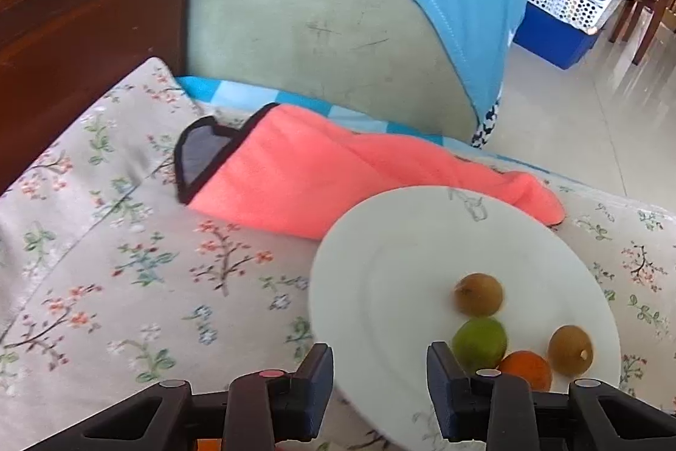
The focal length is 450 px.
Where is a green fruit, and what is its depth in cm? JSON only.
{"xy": [481, 339], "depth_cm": 23.5}
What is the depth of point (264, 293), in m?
0.256
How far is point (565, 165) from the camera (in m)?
1.104
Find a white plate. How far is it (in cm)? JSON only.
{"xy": [389, 262], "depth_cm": 28.3}
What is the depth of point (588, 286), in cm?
30.1
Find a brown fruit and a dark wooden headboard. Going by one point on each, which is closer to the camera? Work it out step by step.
Brown fruit: pixel (478, 295), depth ≈ 26.2 cm
Dark wooden headboard: pixel (25, 31), depth ≈ 19.1 cm
Comparison: 19.1 < 26.2
Answer: dark wooden headboard
